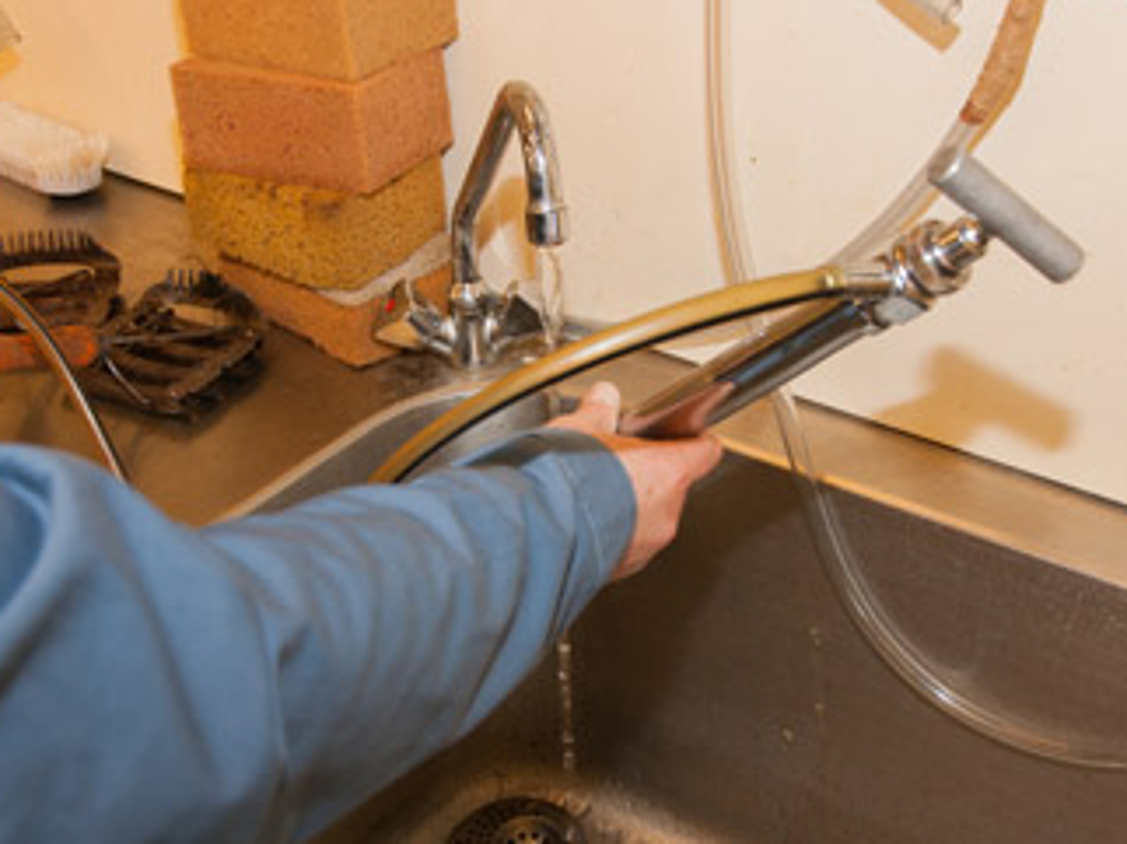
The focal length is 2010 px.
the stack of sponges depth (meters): 1.25
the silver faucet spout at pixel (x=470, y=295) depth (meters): 1.29
